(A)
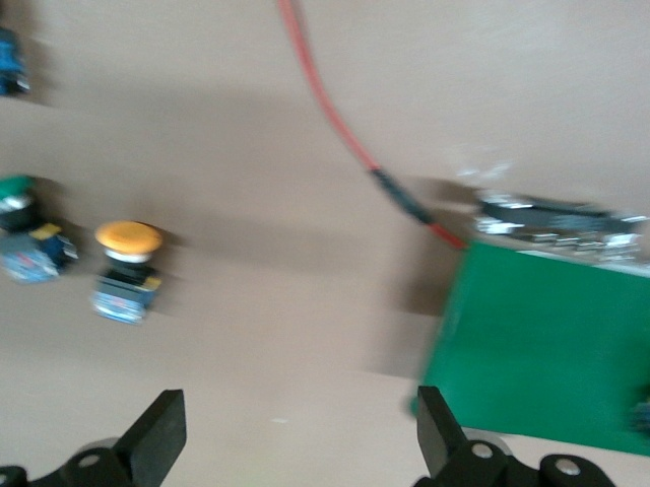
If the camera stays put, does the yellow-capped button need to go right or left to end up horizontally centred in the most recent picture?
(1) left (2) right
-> 2
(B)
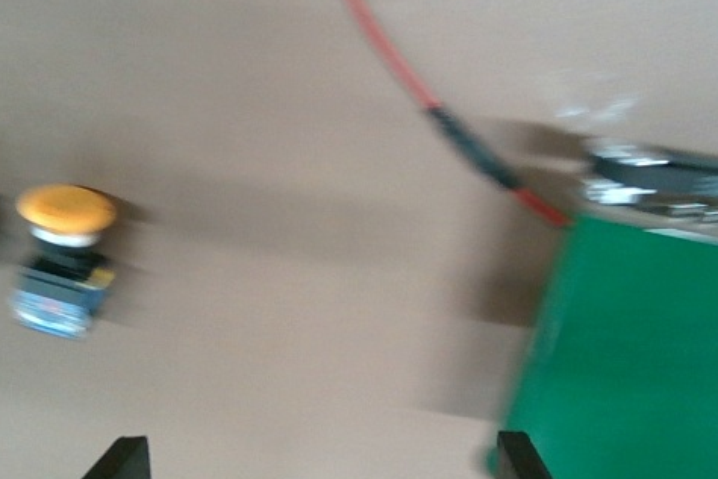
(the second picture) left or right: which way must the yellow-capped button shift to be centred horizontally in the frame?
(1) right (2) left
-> 1
